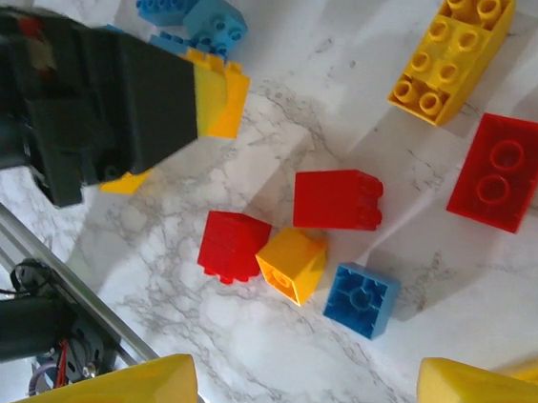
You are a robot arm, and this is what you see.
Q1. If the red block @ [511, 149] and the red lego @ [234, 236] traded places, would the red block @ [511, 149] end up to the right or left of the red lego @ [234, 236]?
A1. Left

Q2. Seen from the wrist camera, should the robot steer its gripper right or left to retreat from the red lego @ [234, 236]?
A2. Right

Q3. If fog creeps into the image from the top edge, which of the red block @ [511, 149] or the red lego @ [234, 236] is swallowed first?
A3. The red block

